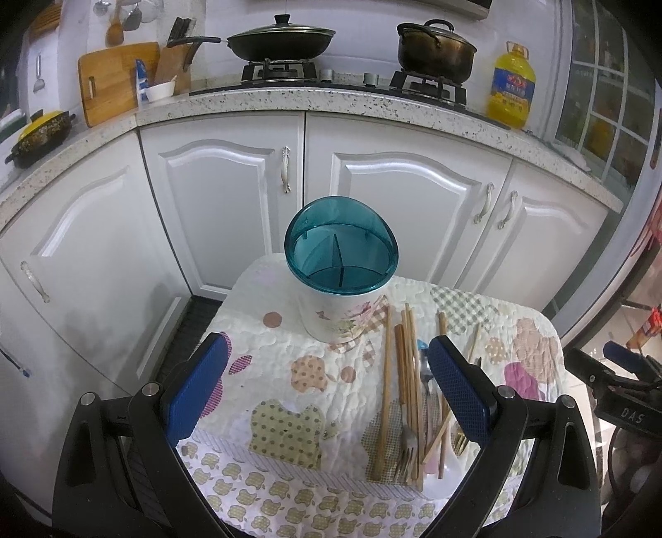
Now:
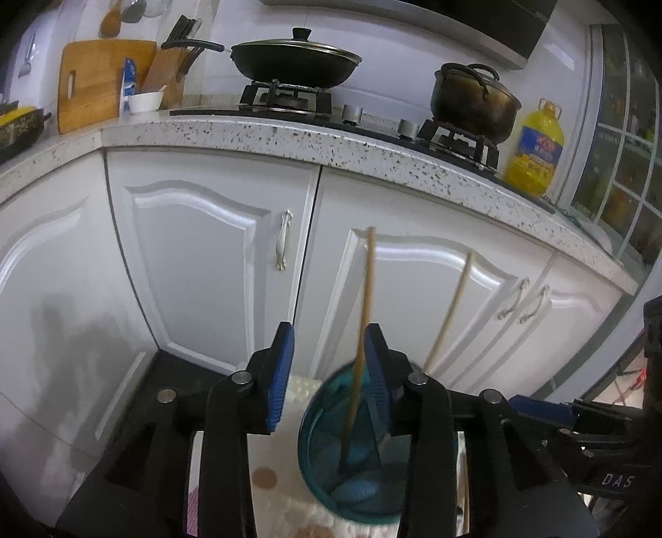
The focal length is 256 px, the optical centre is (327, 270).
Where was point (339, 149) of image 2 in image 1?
[313, 98]
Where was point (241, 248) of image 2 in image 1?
[256, 181]
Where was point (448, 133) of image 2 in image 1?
[417, 80]
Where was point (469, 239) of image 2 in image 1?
[425, 150]
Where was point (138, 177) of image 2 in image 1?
[170, 144]
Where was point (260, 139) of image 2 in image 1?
[260, 100]
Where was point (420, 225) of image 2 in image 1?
[383, 144]
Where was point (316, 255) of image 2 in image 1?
[311, 177]
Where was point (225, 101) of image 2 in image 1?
[228, 80]
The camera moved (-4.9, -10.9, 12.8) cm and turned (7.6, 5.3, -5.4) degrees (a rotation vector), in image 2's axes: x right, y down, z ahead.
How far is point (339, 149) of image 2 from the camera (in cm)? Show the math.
Match in image 1: (313, 98)
Lens distortion: too large to triangulate
Estimated depth ≈ 28.2 cm
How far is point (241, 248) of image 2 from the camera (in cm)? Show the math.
Match in image 1: (256, 181)
Lens distortion: too large to triangulate
Estimated depth ≈ 41.3 cm
